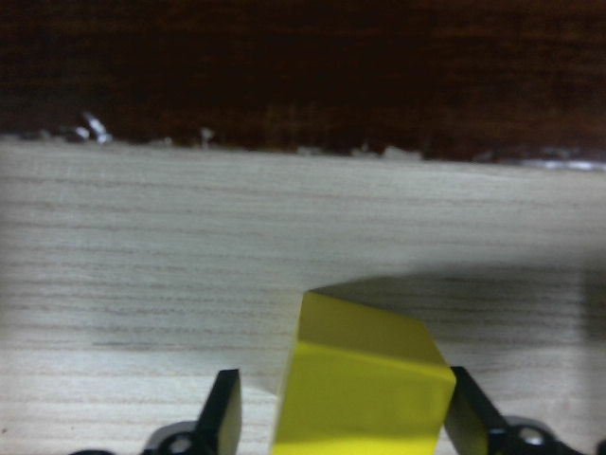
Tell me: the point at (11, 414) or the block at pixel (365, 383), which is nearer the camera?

The block at pixel (365, 383).

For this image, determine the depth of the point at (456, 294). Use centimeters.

16.3 centimeters.

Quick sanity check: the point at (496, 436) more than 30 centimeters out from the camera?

Nope.

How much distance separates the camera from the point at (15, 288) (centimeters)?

16.1 centimeters.

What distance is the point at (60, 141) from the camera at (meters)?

0.097 meters.

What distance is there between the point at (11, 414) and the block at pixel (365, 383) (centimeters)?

14.8 centimeters.

